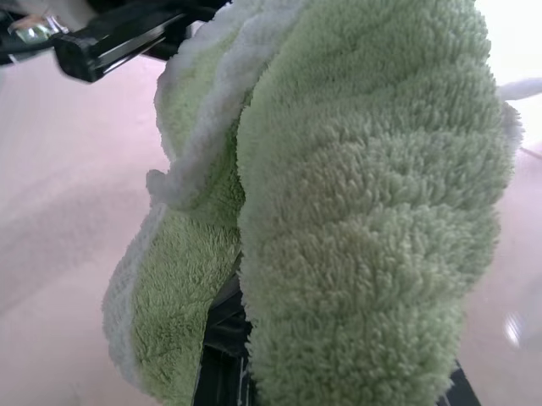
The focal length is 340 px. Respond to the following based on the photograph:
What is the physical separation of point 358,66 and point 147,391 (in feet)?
0.315

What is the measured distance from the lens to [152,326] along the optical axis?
9.2 cm

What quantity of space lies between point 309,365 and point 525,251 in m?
0.282

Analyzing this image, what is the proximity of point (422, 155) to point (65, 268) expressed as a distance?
30.8 centimetres

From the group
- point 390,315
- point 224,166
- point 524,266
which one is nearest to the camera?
point 390,315

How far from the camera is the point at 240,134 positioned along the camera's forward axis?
2.82 inches

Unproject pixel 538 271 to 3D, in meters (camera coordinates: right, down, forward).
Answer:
(0.201, 0.049, 0.245)

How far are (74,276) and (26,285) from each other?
41 mm

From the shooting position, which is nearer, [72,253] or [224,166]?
[224,166]

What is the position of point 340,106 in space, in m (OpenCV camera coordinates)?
(0.013, -0.018, 0.060)

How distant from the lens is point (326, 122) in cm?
5.9

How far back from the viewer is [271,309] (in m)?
0.055

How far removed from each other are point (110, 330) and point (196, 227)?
4.4 centimetres

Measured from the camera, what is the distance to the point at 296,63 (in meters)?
0.066

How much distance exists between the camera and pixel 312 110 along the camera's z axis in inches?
2.43

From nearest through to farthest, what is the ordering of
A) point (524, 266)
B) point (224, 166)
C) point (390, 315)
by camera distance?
point (390, 315) → point (224, 166) → point (524, 266)

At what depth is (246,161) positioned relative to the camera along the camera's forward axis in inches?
2.71

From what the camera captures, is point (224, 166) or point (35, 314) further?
point (35, 314)

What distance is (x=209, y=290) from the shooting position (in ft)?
0.308

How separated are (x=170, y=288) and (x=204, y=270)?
0.011 metres

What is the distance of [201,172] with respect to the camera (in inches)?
3.41

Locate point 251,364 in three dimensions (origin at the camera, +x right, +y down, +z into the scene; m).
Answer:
(-0.002, 0.028, 0.058)
